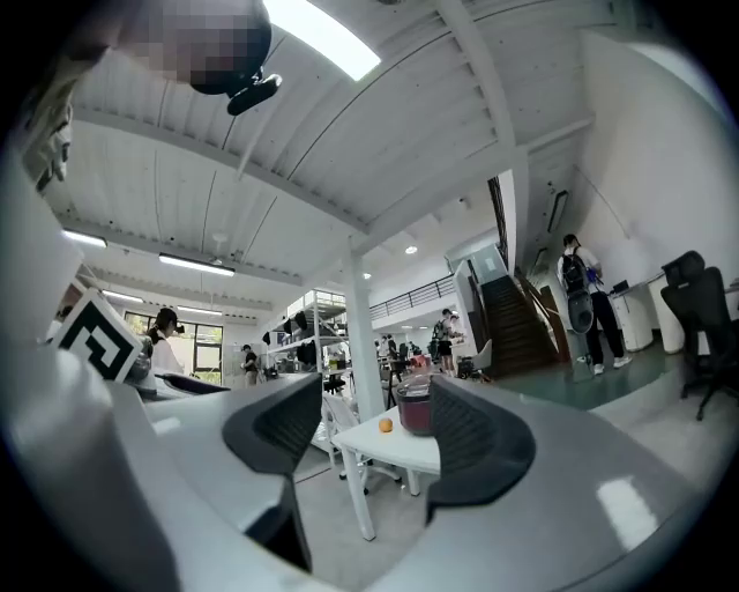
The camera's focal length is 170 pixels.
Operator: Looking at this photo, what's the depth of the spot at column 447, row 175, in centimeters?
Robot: about 161.5 centimeters
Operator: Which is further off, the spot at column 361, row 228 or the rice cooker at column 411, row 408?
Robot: the spot at column 361, row 228
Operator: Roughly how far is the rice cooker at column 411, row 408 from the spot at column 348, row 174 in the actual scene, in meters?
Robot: about 1.992 meters
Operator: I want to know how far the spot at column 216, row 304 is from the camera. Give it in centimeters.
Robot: about 344.5 centimeters
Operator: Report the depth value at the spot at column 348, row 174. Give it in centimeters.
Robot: about 158.9 centimeters
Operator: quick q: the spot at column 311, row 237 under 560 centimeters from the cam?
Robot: yes
